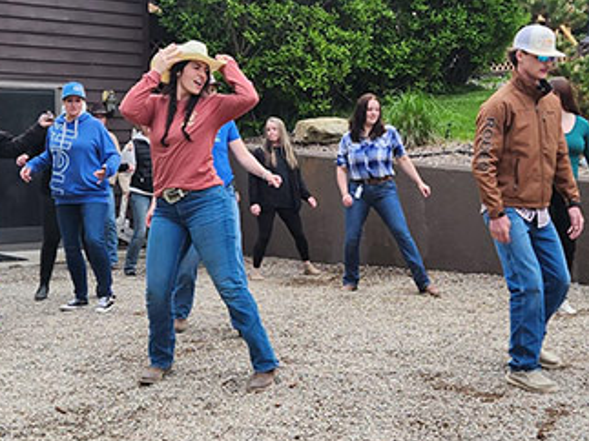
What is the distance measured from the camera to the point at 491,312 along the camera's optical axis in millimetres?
7420

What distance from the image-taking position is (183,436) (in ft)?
14.2

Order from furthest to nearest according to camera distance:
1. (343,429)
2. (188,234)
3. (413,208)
(413,208) → (188,234) → (343,429)

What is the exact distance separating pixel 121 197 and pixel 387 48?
4.70m

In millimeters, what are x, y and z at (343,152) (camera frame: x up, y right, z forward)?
(624, 447, 8300)

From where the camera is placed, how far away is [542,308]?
4.98m

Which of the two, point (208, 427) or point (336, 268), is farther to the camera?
point (336, 268)

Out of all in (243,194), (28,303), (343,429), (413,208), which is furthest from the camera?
(243,194)

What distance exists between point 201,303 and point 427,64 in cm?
789

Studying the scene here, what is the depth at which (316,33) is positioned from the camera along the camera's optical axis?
12.7 metres

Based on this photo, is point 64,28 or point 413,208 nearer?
point 413,208

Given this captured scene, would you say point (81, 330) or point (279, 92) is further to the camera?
point (279, 92)

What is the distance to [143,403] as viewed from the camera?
4.91m

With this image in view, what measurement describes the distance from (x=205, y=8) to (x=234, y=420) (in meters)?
9.06

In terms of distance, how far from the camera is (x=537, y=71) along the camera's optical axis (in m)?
4.84

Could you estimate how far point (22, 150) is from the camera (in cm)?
743

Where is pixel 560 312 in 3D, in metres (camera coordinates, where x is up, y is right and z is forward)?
(-0.71, 2.08, 7.21)

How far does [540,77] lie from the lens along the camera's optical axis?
488 centimetres

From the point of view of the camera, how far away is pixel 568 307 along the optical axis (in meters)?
7.36

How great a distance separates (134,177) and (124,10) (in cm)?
432

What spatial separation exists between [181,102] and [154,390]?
1.60 m

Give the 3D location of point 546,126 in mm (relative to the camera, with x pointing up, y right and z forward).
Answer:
(510, 1361, 4931)

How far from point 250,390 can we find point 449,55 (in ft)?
37.5
